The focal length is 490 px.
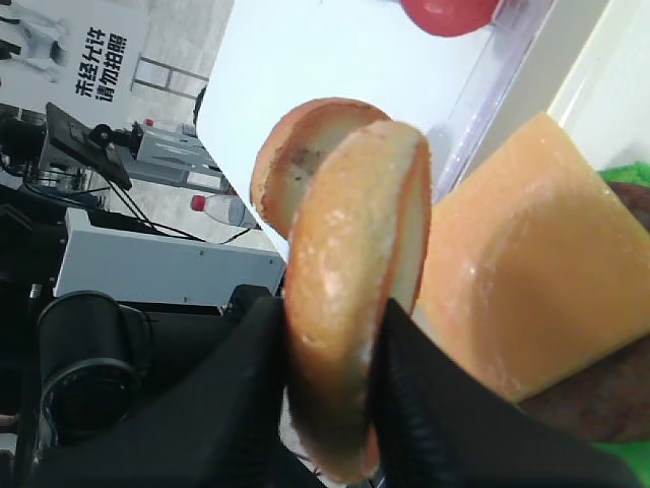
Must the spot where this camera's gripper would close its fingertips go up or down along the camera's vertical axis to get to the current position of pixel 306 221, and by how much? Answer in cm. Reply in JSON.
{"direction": "up", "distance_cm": 2.7}

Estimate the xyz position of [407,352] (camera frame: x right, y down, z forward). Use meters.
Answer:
(0.015, 0.023, 0.091)

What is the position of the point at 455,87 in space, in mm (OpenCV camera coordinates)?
(78, -85, 303)

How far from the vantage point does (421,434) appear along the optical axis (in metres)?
0.068

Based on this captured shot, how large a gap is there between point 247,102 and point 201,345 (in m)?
0.270

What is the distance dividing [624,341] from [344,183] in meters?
0.116

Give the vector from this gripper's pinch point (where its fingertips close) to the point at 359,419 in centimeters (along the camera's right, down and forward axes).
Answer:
(0.7, 1.3, -2.2)

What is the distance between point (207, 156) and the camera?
1256 mm

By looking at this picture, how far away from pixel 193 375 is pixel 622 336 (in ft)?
0.453

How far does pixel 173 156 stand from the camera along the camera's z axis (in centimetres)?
119.8

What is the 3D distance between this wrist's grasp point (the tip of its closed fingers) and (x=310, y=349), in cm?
2.5

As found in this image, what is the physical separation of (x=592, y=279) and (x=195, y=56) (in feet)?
12.034

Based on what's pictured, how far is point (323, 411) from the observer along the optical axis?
101mm

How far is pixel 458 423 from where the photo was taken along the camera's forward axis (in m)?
0.067

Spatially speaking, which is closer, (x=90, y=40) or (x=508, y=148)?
(x=508, y=148)

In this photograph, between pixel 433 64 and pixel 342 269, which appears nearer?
pixel 342 269

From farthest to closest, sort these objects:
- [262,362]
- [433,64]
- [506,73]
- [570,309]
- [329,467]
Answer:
[433,64] > [506,73] > [570,309] > [329,467] > [262,362]

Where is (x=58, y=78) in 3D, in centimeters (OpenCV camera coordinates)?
(-131.9, -73.0, 244.7)

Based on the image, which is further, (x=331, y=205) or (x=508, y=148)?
(x=508, y=148)

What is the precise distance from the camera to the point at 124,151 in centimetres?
117.2

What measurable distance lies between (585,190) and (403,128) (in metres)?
0.091

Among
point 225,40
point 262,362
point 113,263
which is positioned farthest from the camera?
point 113,263

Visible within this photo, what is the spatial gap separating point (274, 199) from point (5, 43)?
2.627m

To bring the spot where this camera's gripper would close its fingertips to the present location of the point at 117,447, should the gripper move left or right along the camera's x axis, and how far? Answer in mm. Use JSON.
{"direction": "left", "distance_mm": 25}

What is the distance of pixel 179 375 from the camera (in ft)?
1.269

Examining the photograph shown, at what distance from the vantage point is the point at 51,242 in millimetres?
828

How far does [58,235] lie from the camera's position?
2.734 ft
